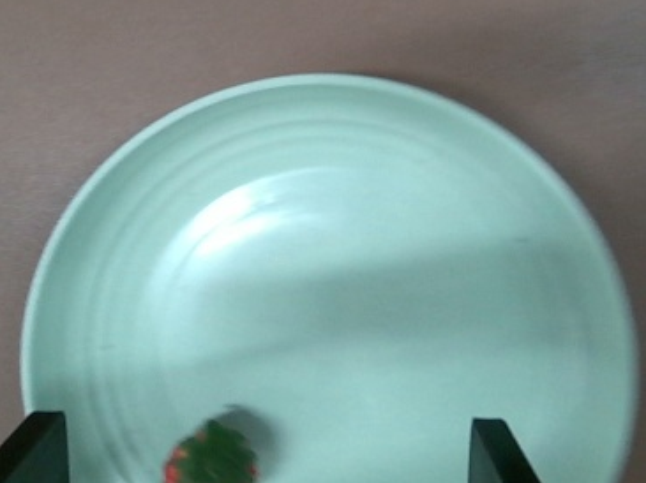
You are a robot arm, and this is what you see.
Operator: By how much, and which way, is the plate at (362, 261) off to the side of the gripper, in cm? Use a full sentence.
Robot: For the fingers to line up with the plate at (362, 261), the hand should shift 2.8 cm right.
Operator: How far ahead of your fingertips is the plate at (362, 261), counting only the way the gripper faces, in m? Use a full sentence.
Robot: The plate at (362, 261) lies ahead of the gripper tips, along the gripper axis, by 0.077 m.
